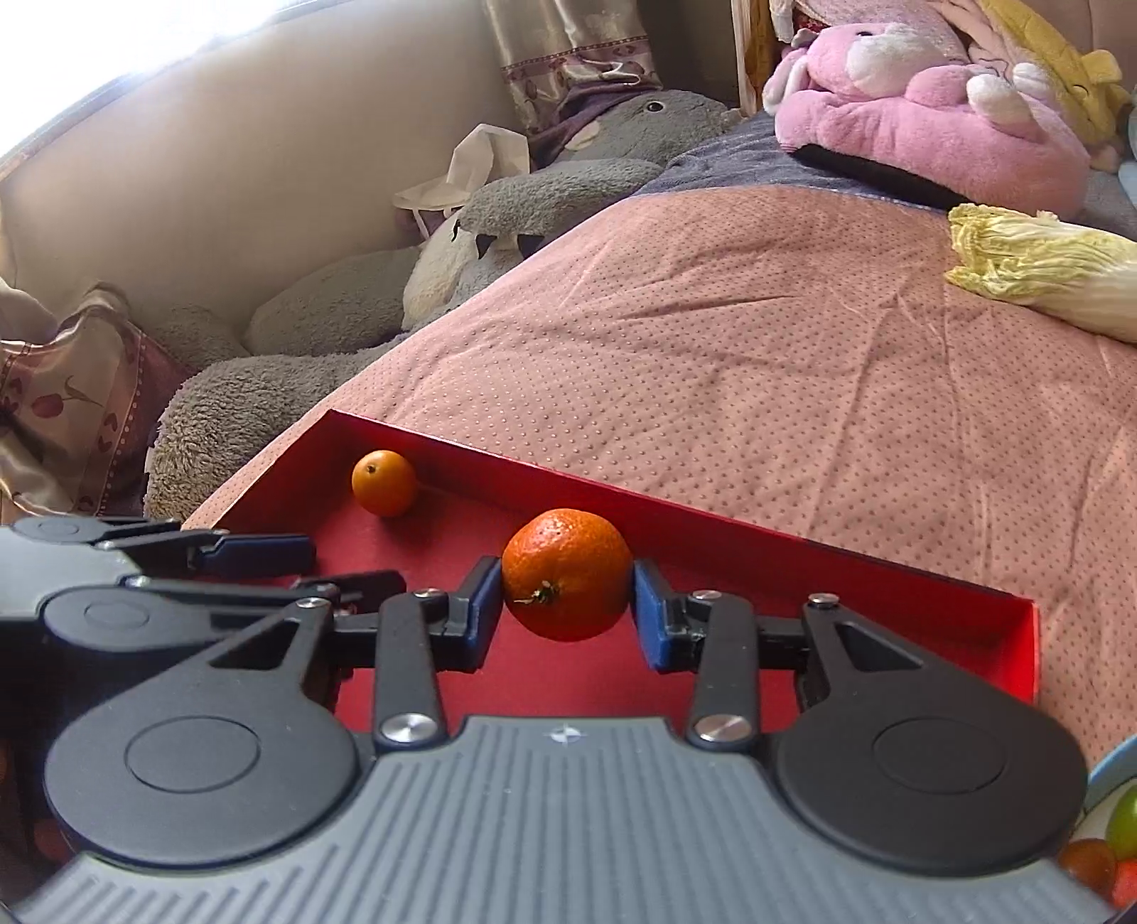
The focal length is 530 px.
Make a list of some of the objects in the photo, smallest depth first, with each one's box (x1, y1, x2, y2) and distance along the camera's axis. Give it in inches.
red box: [218, 411, 1040, 730], 9.5 in
gray plush toy: [145, 91, 738, 519], 33.8 in
patterned curtain: [483, 0, 660, 166], 46.3 in

